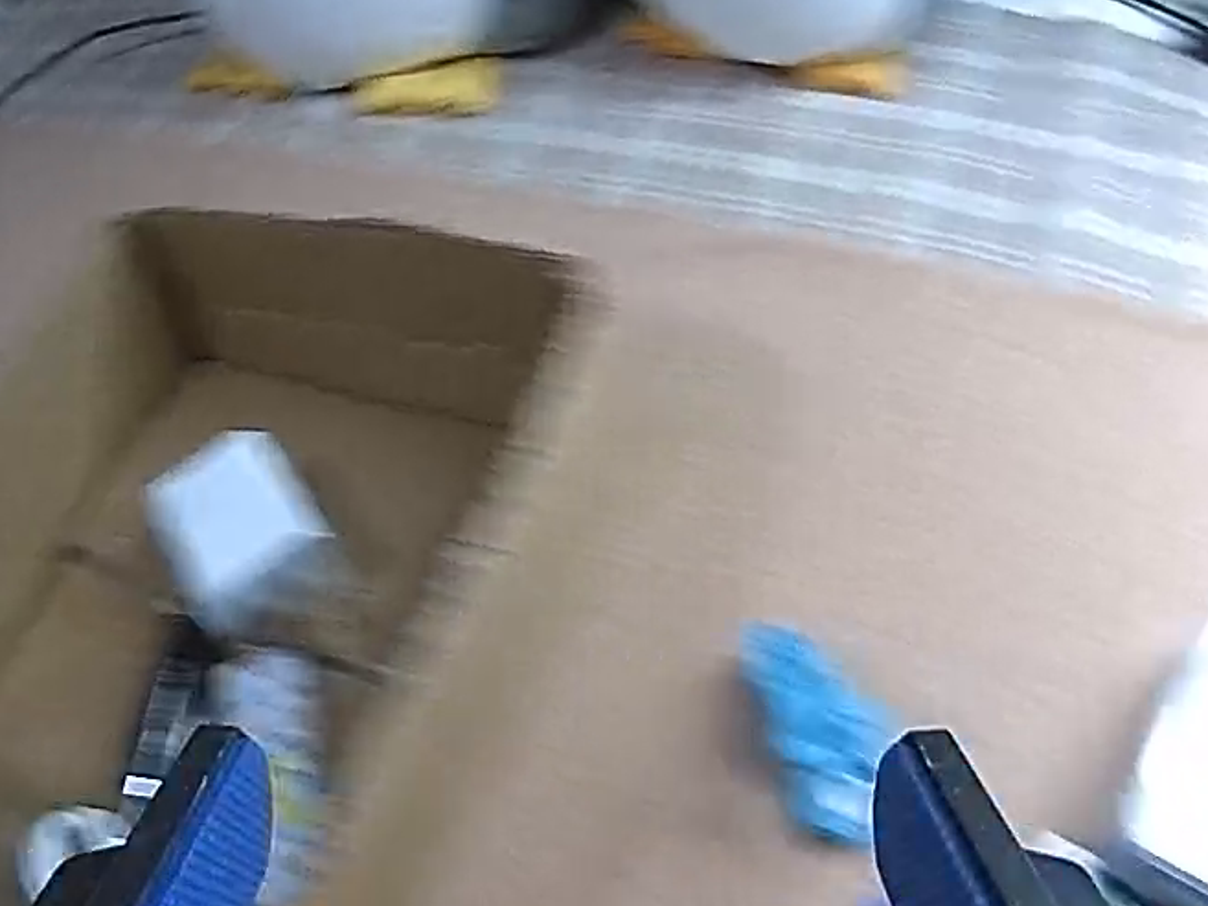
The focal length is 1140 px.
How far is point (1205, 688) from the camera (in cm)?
20.6
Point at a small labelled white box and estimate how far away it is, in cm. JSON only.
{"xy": [241, 533], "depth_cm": 27.7}
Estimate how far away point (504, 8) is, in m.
0.411
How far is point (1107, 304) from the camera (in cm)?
29.9
